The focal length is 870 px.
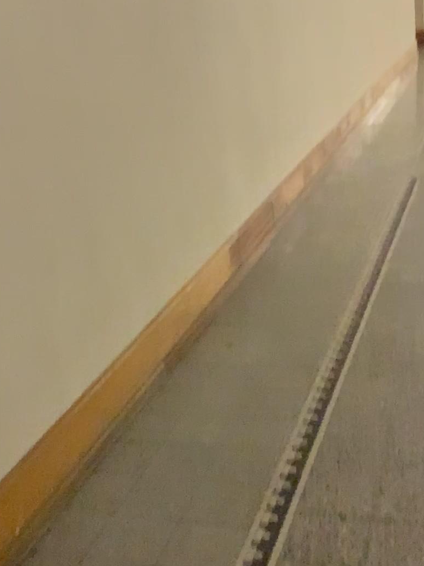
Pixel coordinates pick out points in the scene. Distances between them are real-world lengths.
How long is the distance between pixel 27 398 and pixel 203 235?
166cm

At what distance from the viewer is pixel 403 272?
421cm

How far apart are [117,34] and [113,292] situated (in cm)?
88

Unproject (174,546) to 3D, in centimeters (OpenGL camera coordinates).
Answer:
(-10, -70, -228)

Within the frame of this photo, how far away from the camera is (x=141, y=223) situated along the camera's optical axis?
3.20 meters

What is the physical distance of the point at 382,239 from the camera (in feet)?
15.5

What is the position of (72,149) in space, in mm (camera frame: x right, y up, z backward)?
(-428, 410, -2646)

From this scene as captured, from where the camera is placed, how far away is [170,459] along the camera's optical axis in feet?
8.95

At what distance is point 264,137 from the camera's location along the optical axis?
4915 mm

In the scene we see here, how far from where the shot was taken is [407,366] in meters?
3.21

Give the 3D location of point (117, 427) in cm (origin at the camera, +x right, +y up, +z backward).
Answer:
(-32, -50, -294)

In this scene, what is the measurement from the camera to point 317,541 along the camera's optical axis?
2245 millimetres

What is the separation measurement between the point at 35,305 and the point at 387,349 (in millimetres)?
1528

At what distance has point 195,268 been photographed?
376 centimetres

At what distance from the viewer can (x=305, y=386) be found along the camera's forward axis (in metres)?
3.13
